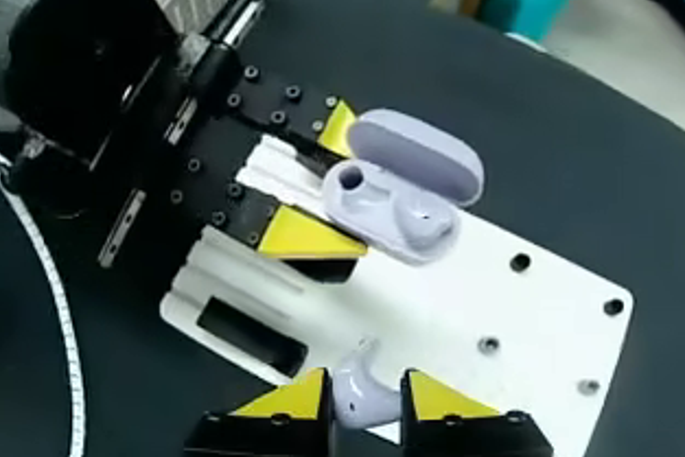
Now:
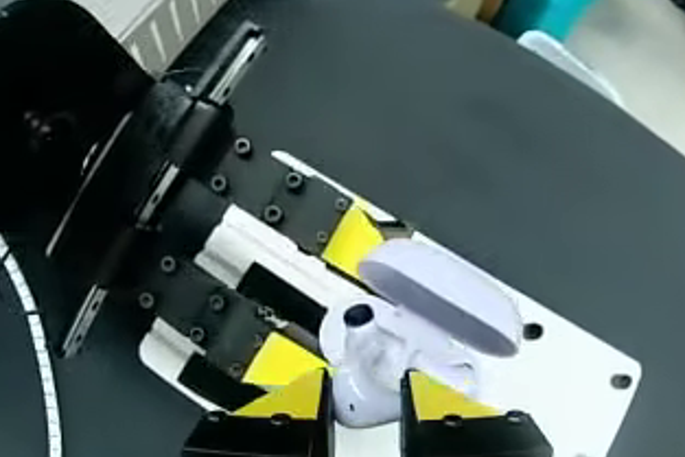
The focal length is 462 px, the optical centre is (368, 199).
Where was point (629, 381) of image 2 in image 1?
[621, 306]
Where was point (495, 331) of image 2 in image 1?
[458, 167]
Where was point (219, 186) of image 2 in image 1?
[235, 102]
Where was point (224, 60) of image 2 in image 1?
[232, 17]
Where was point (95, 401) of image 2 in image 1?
[117, 365]
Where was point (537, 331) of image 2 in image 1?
[524, 261]
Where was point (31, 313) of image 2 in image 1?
[56, 287]
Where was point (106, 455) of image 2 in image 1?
[128, 418]
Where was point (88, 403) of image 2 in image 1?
[111, 368]
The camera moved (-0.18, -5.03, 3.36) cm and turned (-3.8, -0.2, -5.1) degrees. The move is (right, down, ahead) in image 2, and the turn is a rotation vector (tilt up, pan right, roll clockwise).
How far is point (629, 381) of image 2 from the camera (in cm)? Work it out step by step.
In image 1: (621, 306)
Lens distortion: too large to triangulate
Depth ~ 25.9 cm
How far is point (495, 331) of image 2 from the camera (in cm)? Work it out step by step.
In image 1: (458, 167)
Lens distortion: too large to triangulate
Depth ~ 11.0 cm
